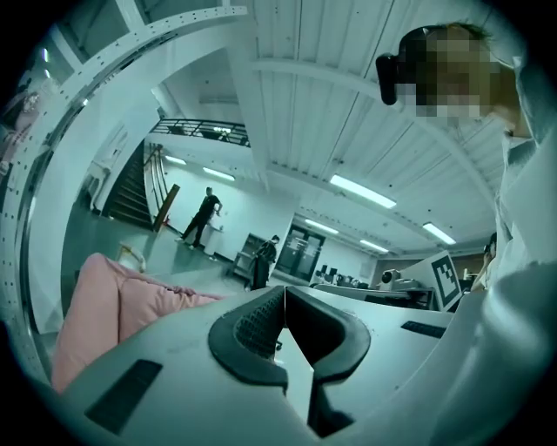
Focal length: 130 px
**Question:** Check whether the spot at [323, 123] lies at a greater depth than the spot at [347, 173]. True or false?
**Answer:** False.

**Question:** distance the spot at [210, 192] and the spot at [263, 165]
Report lengths in feet. Round it. Just the number.
**Answer:** 6

**Question:** Check whether the distance from the camera to the spot at [326, 237] is below 40 feet. True or false?
**Answer:** True.

